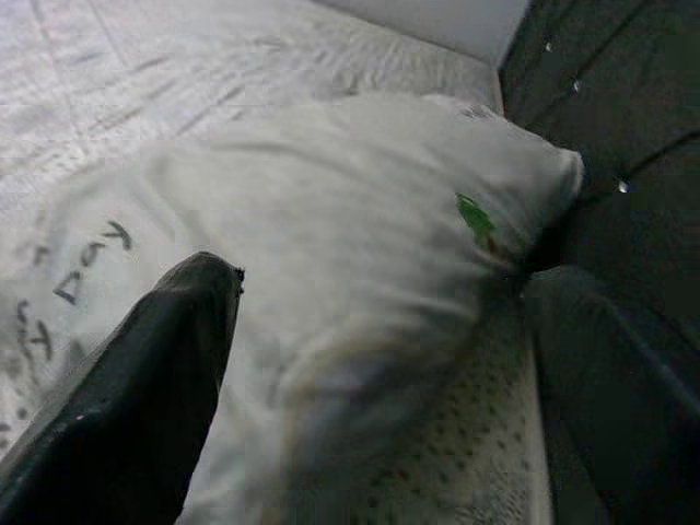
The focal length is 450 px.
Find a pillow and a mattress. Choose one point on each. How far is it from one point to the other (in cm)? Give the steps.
Pillow: at (329, 199), depth ≈ 30.9 cm
Mattress: at (105, 77), depth ≈ 66.2 cm
Difference across the image ≈ 41.8 cm
Depth difference = 66.2 - 30.9 = 35.3 cm
Total distance = sqrt(difference across the image^2 + depth difference^2) = sqrt(41.8^2 + 35.3^2) = 54.7 cm
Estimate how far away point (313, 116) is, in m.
0.399
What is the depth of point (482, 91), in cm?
104.8
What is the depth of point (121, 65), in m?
0.700
